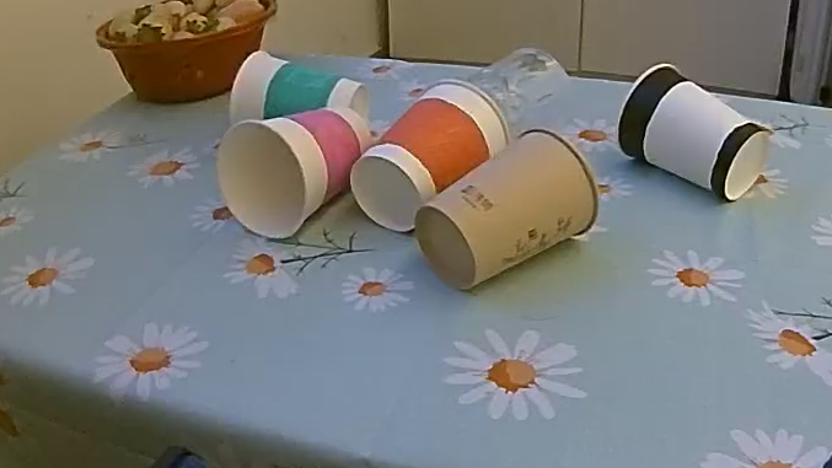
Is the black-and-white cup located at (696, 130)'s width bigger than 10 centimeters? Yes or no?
No
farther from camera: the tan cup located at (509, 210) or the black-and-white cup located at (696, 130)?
The black-and-white cup
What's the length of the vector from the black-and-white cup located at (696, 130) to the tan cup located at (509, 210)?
Approx. 16.7 centimeters
